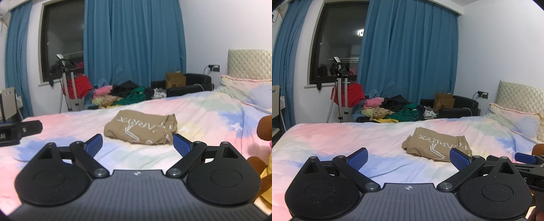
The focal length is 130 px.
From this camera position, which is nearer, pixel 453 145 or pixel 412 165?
pixel 412 165

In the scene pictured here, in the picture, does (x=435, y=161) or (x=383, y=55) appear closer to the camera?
(x=435, y=161)

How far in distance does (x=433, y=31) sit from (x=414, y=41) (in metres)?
0.413

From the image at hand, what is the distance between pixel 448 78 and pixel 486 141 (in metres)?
1.682

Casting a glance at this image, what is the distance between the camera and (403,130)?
81.0 cm

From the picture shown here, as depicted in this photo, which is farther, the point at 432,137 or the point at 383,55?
the point at 383,55

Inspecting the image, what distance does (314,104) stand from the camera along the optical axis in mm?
1522

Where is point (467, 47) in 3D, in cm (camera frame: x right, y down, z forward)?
(99.1, -120.6, 173.9)

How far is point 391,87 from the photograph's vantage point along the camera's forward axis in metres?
1.860

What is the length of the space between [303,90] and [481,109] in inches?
107.44

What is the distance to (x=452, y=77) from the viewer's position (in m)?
2.133

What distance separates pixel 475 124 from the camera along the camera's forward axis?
0.993 m

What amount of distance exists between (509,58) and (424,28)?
1.361 m

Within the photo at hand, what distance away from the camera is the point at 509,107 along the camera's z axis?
1129 mm

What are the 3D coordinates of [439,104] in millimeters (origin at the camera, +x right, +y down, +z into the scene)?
(474, -222, 1916)

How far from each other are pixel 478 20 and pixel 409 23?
1.140 m

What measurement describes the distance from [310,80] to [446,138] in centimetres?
199.8

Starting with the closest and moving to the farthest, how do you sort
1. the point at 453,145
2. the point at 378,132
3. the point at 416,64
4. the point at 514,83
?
the point at 453,145 → the point at 378,132 → the point at 514,83 → the point at 416,64

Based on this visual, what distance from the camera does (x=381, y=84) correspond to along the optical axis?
1.753 meters

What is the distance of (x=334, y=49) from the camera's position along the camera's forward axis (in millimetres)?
1500

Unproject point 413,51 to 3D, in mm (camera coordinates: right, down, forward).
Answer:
(68, -1029, 1750)

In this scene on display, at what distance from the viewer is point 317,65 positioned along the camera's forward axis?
145.4 cm

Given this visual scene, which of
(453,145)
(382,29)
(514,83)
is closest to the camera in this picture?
(453,145)
